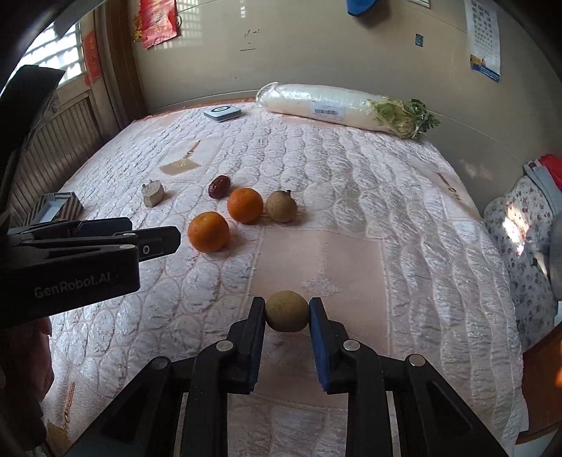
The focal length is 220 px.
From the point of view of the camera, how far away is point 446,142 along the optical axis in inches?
23.63

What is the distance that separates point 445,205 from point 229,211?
0.755 ft

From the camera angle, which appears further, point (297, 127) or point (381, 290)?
point (297, 127)

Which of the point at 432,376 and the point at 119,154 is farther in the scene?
the point at 119,154

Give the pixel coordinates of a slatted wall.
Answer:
[59, 148]

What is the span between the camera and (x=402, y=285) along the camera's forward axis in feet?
0.479

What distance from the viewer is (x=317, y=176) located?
0.233 metres

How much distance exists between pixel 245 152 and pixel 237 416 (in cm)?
29.7

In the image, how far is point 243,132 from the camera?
325 mm

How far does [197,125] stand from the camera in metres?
0.375

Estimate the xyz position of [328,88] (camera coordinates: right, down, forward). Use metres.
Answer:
(0.080, -0.281, 0.295)

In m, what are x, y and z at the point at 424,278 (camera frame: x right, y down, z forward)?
(0.115, 0.023, 0.147)

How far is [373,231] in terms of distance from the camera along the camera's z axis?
0.591 feet

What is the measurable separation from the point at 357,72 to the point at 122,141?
2.426 ft

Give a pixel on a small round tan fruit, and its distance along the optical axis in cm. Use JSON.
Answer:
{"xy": [286, 315], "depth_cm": 10.8}

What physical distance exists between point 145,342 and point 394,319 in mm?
180

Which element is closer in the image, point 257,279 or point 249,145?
point 257,279

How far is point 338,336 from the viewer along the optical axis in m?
0.084

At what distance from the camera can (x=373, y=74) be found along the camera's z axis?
48.8 cm
